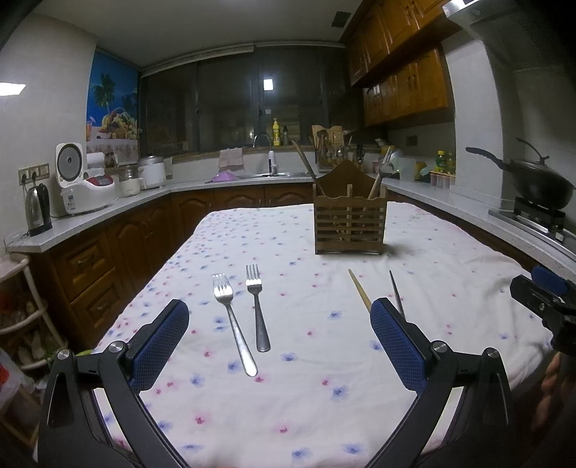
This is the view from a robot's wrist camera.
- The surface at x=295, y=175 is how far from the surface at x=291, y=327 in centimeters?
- about 156.8 cm
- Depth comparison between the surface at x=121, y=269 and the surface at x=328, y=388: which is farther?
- the surface at x=121, y=269
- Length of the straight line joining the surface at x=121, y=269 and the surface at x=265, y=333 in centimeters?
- about 105.5 cm
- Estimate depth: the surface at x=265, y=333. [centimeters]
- about 23.8 cm
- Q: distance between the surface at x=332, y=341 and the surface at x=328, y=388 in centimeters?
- about 6.4 cm
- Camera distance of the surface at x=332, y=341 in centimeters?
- about 22.0 cm
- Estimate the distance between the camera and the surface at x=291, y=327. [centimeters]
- about 24.8 cm
